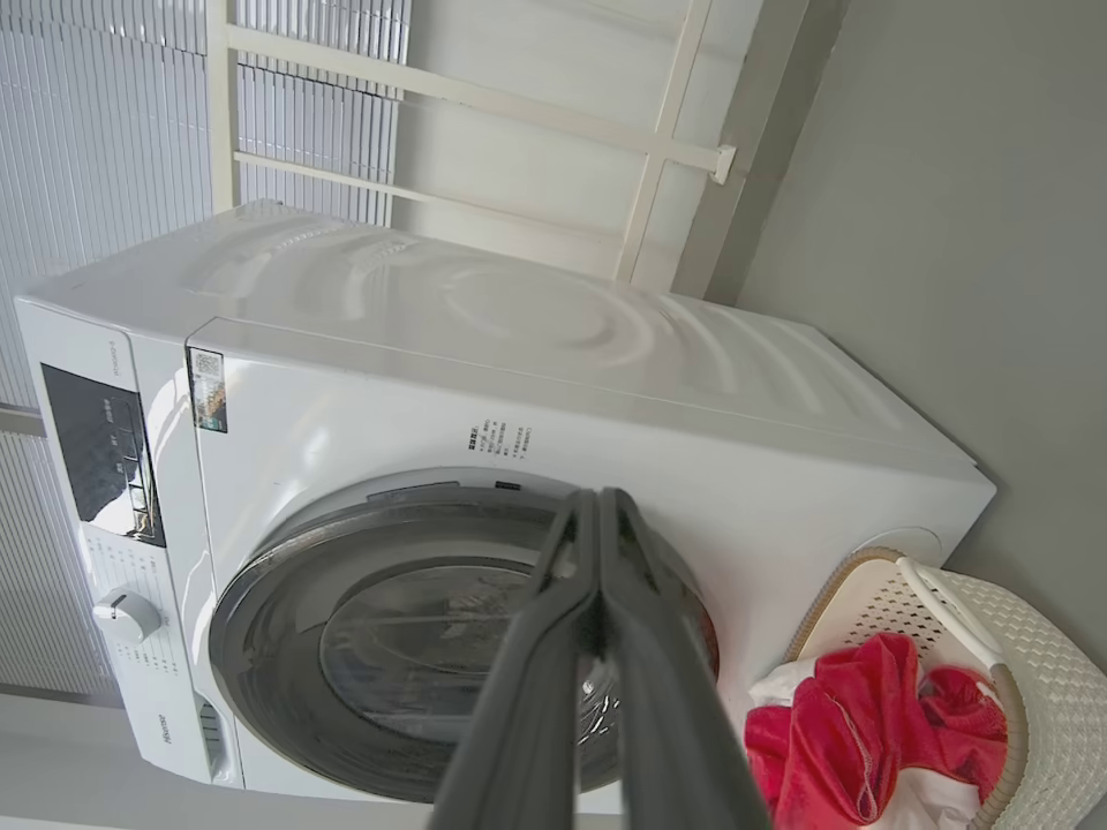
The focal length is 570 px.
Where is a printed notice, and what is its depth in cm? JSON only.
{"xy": [496, 439], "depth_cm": 44.0}
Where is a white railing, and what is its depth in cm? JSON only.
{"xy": [235, 38], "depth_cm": 97.7}
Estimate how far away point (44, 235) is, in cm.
122.9
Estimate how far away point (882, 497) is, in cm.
49.0
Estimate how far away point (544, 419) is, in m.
0.433
